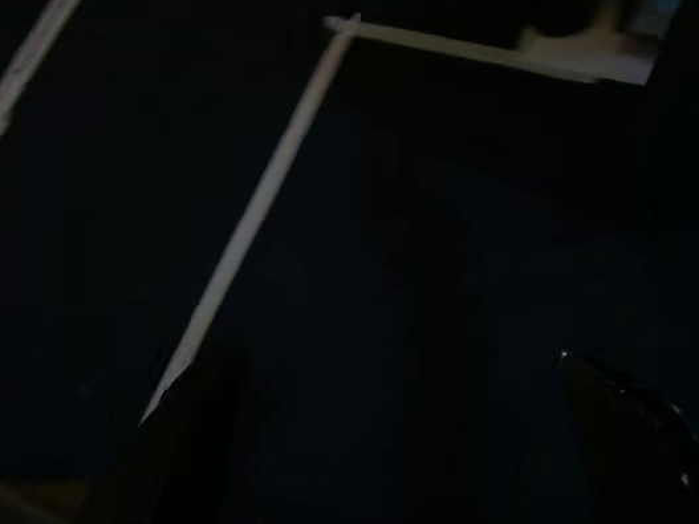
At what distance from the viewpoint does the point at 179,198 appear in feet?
2.80

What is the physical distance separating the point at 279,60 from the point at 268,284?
0.39m

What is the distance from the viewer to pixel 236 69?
3.031 ft

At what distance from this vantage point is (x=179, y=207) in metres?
0.85

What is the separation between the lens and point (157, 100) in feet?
3.07

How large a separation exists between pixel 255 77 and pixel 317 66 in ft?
0.35

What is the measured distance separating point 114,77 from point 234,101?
0.25m

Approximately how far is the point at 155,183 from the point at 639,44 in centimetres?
76.7

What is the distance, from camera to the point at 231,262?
2.604ft

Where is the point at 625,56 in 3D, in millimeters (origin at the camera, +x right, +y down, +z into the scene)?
(407, -303, 795)

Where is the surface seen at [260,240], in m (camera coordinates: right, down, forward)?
(-0.129, -0.031, 0.799)

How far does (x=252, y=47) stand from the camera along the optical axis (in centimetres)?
93.6

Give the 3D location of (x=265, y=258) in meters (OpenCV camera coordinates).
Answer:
(-0.120, -0.005, 0.786)

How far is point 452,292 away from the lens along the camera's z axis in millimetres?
710

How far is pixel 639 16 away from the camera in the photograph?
810 mm

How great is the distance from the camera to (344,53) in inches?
35.16

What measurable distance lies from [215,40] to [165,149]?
222 mm

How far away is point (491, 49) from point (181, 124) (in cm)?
51.1
